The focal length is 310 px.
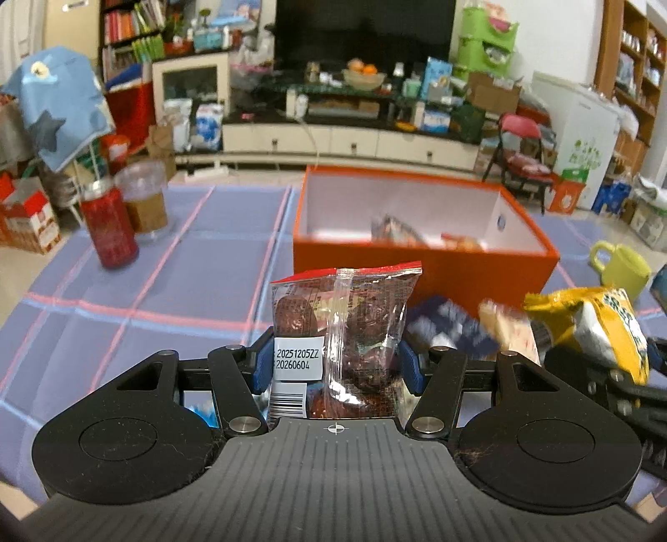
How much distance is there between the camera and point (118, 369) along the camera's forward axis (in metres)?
0.24

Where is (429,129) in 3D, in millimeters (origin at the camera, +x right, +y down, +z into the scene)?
(466, -689, 1487)

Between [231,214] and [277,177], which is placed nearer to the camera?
[231,214]

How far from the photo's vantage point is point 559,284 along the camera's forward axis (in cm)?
40.3

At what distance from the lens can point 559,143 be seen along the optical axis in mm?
1452

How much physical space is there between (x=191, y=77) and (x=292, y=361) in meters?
1.84

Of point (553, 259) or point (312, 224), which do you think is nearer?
point (553, 259)

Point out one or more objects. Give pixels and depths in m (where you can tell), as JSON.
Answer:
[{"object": "open orange box", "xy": [421, 259]}, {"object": "clear plastic cup", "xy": [144, 200]}, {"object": "purple checked cloth", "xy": [188, 267], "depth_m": 0.372}, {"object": "red can", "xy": [109, 227], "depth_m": 0.319}]

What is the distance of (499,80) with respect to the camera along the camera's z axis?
1373mm

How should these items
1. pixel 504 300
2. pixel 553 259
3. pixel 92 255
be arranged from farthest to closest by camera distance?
pixel 92 255, pixel 504 300, pixel 553 259

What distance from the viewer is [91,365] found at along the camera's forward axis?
23.6 cm

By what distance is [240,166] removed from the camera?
1552 millimetres

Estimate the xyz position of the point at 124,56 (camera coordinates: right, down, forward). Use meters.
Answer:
(-1.450, -1.371, 1.350)

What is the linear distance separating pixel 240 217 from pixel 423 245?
1.040 ft

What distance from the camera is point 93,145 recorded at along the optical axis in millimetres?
953

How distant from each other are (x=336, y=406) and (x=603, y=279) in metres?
0.56

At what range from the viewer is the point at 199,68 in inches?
52.67

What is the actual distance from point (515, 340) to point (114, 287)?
1.532ft
